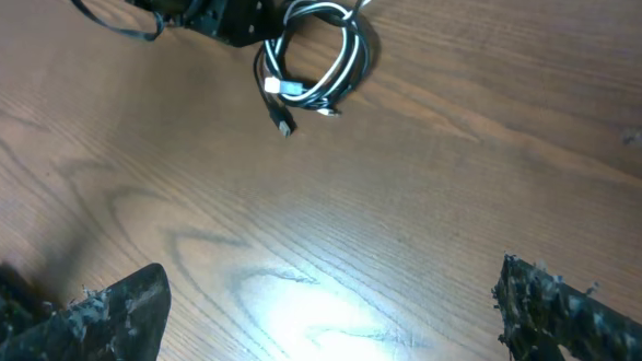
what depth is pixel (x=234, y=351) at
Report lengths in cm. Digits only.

36.6

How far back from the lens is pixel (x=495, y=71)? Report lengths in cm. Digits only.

31.5

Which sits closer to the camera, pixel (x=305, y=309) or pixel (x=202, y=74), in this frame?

pixel (x=305, y=309)

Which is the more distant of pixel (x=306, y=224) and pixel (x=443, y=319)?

pixel (x=306, y=224)

